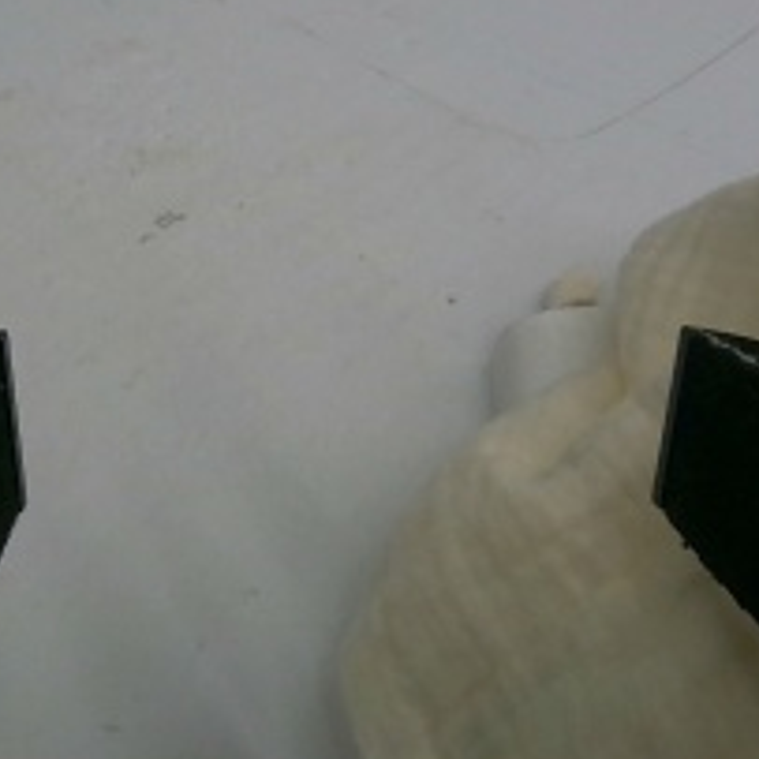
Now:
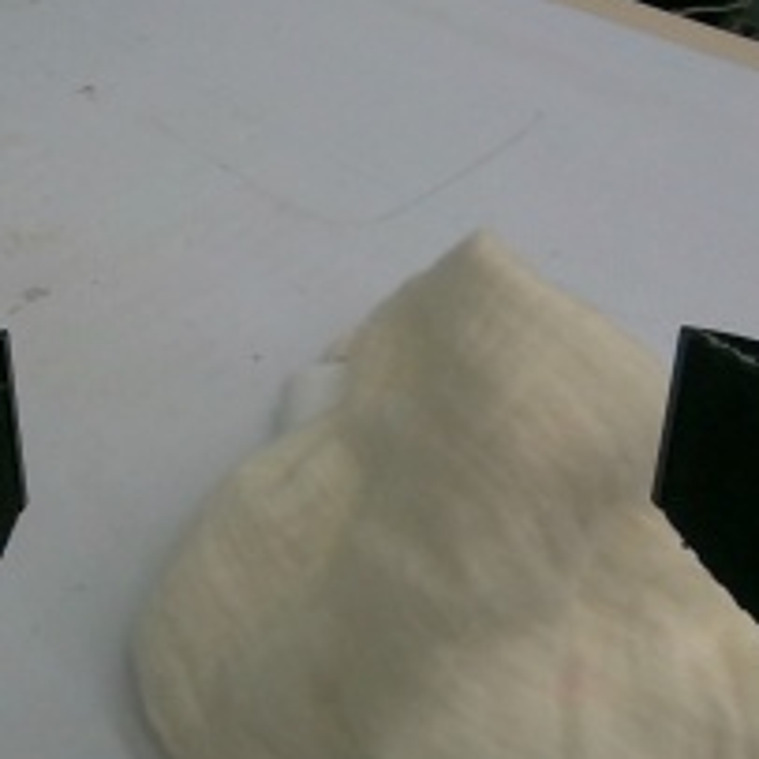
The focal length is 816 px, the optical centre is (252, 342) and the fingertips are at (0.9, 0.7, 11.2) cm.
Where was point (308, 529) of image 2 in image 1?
[603, 535]
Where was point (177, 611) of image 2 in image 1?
[409, 641]
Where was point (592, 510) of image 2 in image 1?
out of view
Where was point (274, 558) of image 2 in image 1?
[554, 576]
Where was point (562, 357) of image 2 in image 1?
out of view
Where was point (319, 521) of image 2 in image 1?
[619, 525]
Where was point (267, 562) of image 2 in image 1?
[544, 581]
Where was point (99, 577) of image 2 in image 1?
[280, 580]
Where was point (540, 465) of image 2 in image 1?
out of view
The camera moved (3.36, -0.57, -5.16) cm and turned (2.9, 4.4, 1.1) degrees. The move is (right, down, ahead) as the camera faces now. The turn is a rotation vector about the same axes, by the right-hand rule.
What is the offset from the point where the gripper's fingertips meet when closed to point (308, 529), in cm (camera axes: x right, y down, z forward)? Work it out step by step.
Match in image 1: (603, 535)
Lens distortion: small
Without the rotation = (603, 535) rotated by (-2.9, -4.4, -1.1) degrees = (539, 567)
Shift in x = 539 - 308 = 231 px
Pixels from centre = 539 - 252 = 287 px
Depth = (focal length * move right - pixels from centre * move ahead) / shift = (816 * 3.36 - 287 * (-5.16)) / 231 = (2741.76 - (-1480.92)) / 231 = 4222.68 / 231 = 18.3 cm
Right of the camera = (x - centre x) * depth / focal length = (308 - 252) * 18.3 / 816 = 1.3 cm
Down from the camera = (y - centre y) * depth / focal length = (529 - 342) * 18.3 / 816 = 4.2 cm
From the fingertips = (right, down, depth) - fingertips = (1.3, 4.2, 18.3) - (0.9, 0.7, 11.2) = (0.4, 3.5, 7.1) cm
Is that point where the fingertips would close? no
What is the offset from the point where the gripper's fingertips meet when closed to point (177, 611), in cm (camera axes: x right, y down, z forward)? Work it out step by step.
Match in image 1: (409, 641)
Lens distortion: small
Without the rotation = (409, 641) rotated by (-2.9, -4.4, -1.1) degrees = (353, 682)
Shift in x = 353 - 177 = 176 px
Pixels from centre = 353 - 252 = 101 px
Depth = (focal length * move right - pixels from centre * move ahead) / shift = (816 * 3.36 - 101 * (-5.16)) / 176 = (2741.76 - (-521.16)) / 176 = 3262.92 / 176 = 18.5 cm
Right of the camera = (x - centre x) * depth / focal length = (177 - 252) * 18.5 / 816 = -1.7 cm
Down from the camera = (y - centre y) * depth / focal length = (611 - 342) * 18.5 / 816 = 6.1 cm
From the fingertips = (right, down, depth) - fingertips = (-1.7, 6.1, 18.5) - (0.9, 0.7, 11.2) = (-2.6, 5.4, 7.3) cm
Is that point where the fingertips would close? no
